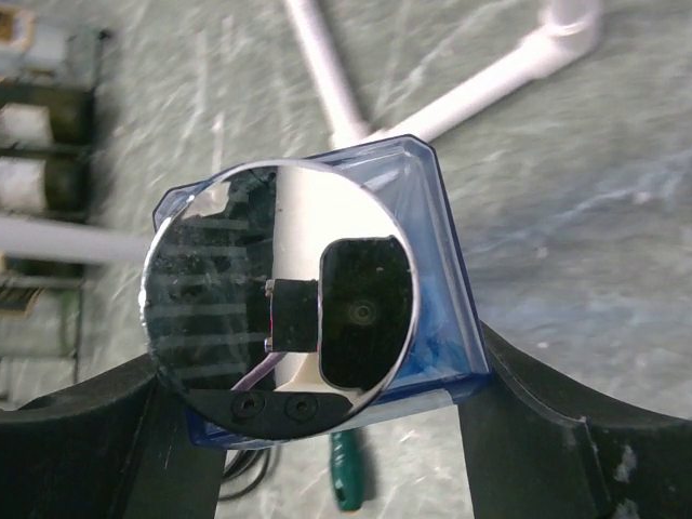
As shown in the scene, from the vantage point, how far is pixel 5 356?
1.846ft

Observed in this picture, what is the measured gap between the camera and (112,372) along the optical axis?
0.306 ft

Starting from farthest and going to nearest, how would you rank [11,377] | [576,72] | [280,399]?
[11,377] > [576,72] > [280,399]

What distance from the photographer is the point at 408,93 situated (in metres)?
0.406

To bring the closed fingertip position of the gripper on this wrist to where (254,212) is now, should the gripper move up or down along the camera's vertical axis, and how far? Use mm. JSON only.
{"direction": "up", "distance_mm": 27}

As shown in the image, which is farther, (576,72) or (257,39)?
(257,39)

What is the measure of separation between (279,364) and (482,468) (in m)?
0.053

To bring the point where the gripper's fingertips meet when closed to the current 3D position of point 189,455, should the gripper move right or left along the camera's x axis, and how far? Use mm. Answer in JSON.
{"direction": "left", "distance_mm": 35}

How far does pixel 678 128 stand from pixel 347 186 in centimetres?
31.6

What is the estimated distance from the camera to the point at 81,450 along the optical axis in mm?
63

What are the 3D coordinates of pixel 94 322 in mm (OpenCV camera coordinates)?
(-317, 80, 605)

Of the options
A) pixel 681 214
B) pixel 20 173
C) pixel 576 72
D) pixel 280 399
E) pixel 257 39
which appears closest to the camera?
pixel 280 399

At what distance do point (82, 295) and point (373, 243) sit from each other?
0.622 meters

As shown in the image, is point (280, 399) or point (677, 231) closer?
point (280, 399)

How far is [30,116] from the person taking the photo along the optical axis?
56.1 cm

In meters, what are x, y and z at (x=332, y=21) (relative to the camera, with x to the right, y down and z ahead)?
(-0.013, -0.232, 0.454)

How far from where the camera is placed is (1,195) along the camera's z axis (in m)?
0.553

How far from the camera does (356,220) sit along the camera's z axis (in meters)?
0.090

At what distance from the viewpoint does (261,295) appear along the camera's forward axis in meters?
0.090

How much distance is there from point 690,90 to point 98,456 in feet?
1.244

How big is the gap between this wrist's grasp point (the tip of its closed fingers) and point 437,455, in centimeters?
26.6

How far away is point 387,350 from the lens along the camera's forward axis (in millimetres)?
88

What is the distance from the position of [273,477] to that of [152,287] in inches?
16.14

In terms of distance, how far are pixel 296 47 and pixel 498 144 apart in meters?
0.239

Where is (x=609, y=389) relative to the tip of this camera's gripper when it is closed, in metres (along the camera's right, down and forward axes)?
(0.178, 0.071, 0.161)

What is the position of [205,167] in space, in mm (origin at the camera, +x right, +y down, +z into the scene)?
(-155, -103, 526)

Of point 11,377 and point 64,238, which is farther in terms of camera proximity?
point 11,377
